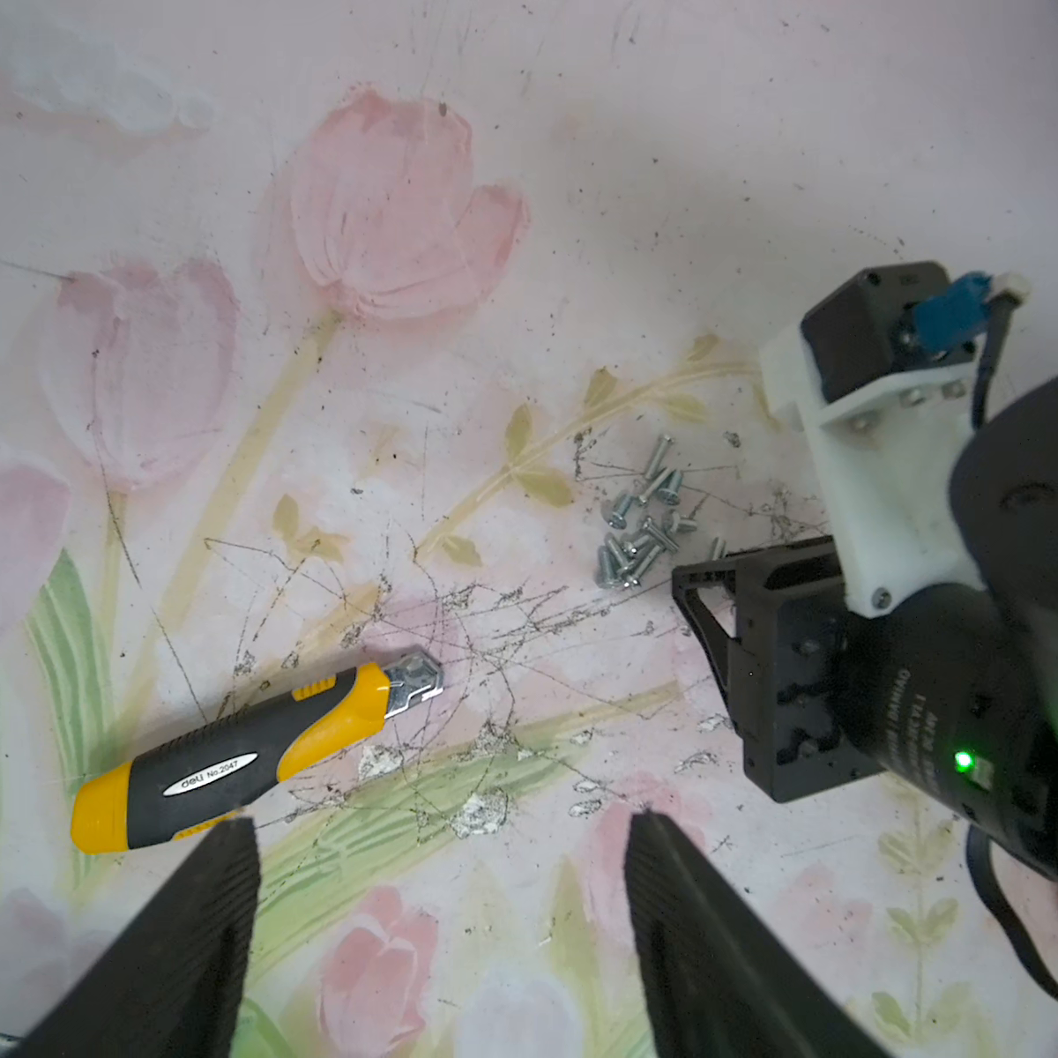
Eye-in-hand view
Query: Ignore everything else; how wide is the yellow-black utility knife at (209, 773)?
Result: 3.2 centimeters
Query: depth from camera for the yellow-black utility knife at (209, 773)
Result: 24.2 centimeters
